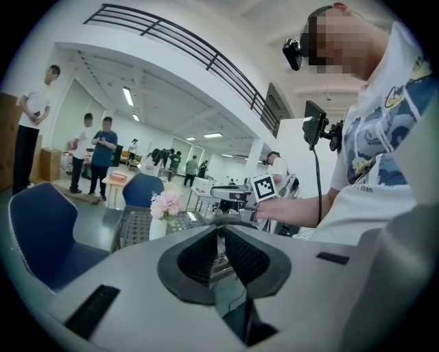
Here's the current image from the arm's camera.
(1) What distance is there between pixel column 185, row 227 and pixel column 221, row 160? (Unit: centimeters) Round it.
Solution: 534 cm
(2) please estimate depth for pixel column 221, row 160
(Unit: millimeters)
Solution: 5880 mm
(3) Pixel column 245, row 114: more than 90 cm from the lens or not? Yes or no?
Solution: yes
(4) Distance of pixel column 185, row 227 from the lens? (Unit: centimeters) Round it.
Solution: 70 cm
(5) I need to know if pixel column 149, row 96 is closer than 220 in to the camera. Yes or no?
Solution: yes
